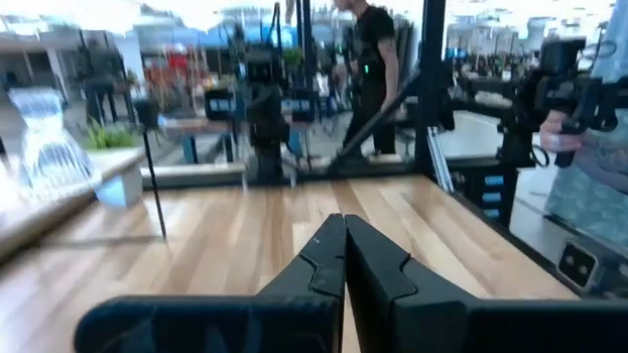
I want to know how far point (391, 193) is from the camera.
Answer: The depth is 679 mm.
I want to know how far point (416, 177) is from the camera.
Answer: The depth is 772 mm.
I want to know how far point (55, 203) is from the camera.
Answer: The depth is 302 mm.
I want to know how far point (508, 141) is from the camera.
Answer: The depth is 806 mm.
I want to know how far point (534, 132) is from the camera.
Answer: The depth is 771 mm.
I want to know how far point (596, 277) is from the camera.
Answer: The depth is 340 mm.
